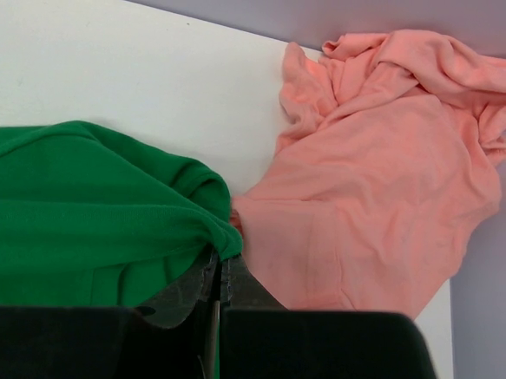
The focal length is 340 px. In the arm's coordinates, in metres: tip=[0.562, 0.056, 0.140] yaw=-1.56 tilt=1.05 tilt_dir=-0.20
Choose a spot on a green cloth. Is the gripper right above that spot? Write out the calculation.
Green cloth: pixel (73, 212)
Where the gripper would land: (175, 250)
Offset right in the image ~ -0.067 m
Offset up in the image ~ 0.020 m
Image right, in the arm's axes = (cos(yaw), sin(yaw)) = (cos(-1.56), sin(-1.56)) = (0.011, -1.000)
Image up, in the arm's axes = (-sin(yaw), cos(yaw)) = (1.000, 0.011)
Move = offset right * image right + offset up * image up = -0.067 * (0.011, -1.000) + 0.020 * (1.000, 0.011) = (0.019, 0.067) m
Goal = tip + move = (0.562, 0.056) + (0.019, 0.067) = (0.581, 0.123) m
Distance to move = sqrt(0.019**2 + 0.067**2) = 0.070 m
Lined up (within 0.02 m)? 0.070 >= 0.02, so no
